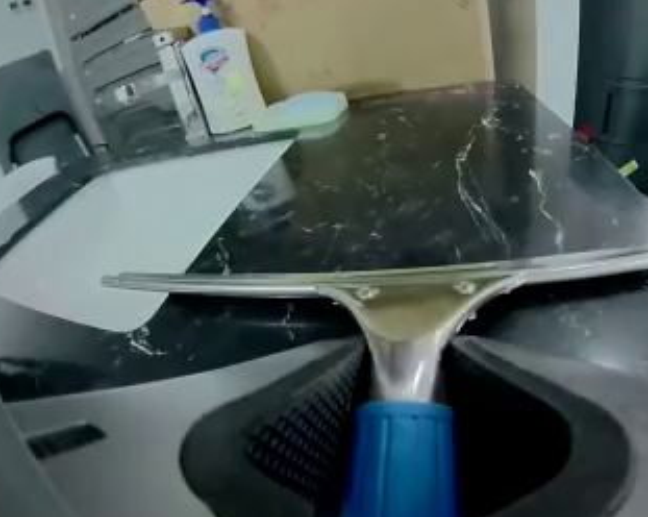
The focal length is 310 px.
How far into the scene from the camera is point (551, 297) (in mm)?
121

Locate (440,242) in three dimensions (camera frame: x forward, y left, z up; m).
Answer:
(0.167, -0.064, 0.007)

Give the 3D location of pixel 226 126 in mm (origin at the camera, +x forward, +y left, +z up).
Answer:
(463, 158, 195)

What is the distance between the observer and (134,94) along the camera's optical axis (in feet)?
1.247

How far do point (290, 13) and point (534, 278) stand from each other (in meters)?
0.446

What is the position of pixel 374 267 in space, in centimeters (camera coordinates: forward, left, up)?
(17.0, -2.6, -0.5)

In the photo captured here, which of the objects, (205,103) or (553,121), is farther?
(205,103)

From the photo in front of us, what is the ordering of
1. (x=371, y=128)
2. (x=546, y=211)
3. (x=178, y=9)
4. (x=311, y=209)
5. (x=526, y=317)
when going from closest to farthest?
(x=526, y=317), (x=546, y=211), (x=311, y=209), (x=371, y=128), (x=178, y=9)

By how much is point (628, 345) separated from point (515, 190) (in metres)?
0.119

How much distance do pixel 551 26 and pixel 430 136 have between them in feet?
1.611

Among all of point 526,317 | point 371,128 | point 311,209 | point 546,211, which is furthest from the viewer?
point 371,128

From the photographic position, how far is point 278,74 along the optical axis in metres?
0.443

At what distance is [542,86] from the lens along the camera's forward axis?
49.4cm

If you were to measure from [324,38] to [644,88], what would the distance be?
0.831 meters

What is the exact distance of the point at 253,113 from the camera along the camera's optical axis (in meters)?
0.455

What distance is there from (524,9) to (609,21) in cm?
31.7

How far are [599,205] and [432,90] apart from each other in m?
0.327

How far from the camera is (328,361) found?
101 mm

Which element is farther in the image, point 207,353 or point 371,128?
point 371,128

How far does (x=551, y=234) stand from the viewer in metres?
0.142

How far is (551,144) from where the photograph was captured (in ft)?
0.673

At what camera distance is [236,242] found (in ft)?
0.735

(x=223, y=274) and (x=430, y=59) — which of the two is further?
(x=430, y=59)
